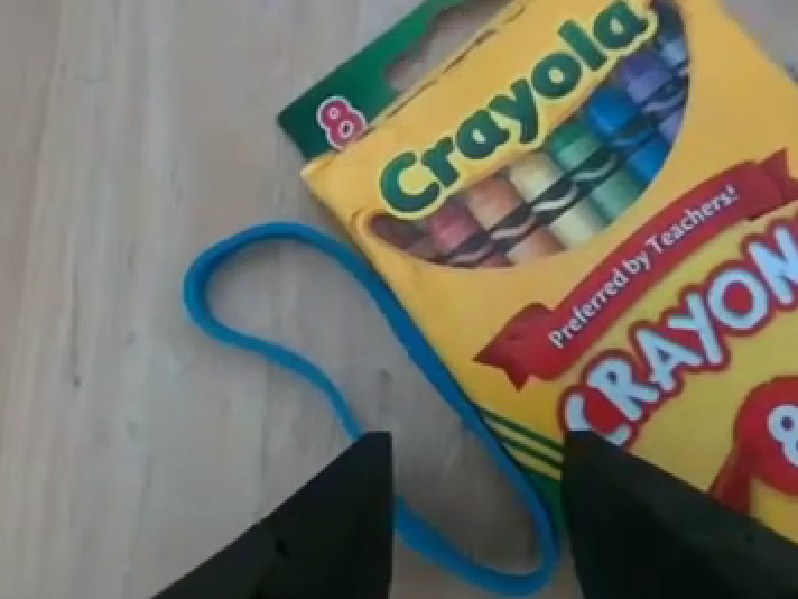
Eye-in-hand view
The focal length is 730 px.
<question>Is the crayon box at <680, 281> rightward of where the gripper currently is? (Y/N)</question>
<answer>Y</answer>
